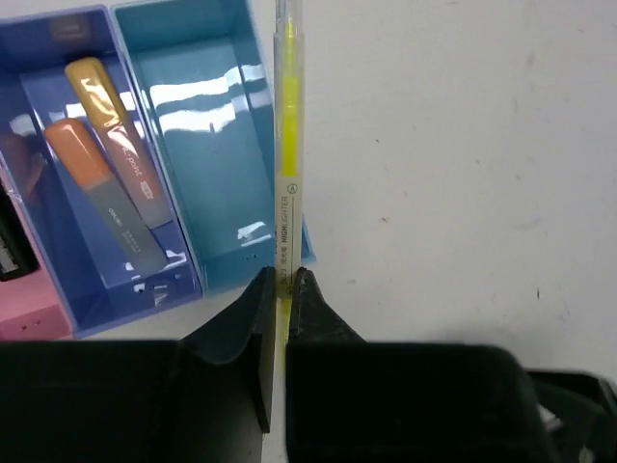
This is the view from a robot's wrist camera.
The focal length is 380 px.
**Measure the straight-line distance from the light blue container located at (207,145) to the blue-purple container located at (39,145).**
10.8 cm

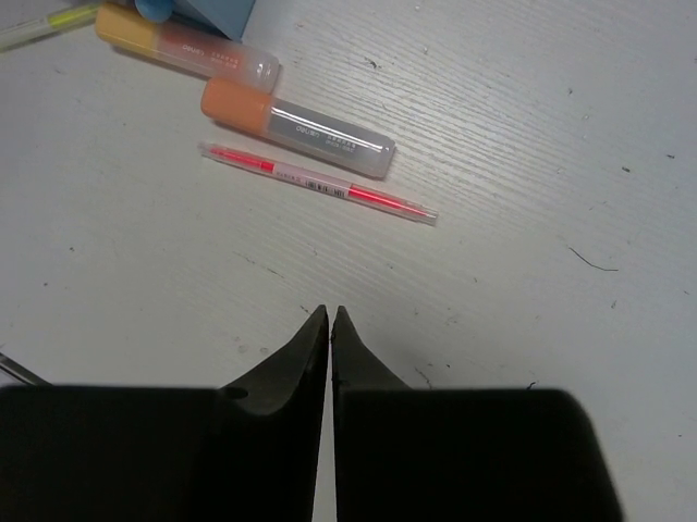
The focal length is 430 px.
**Measure the straight-line distance from the point at (653,252) to the desk located at (545,162).**
7.5 cm

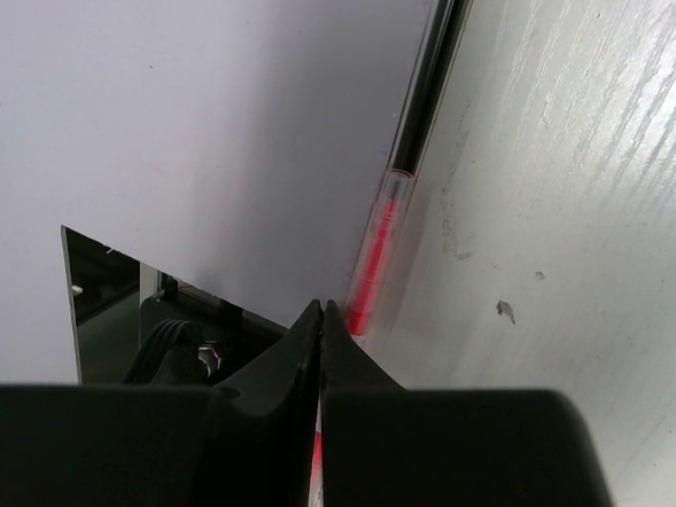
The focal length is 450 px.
**Measure the straight-line distance from the point at (667,318) to the point at (427,373).**
6.9 cm

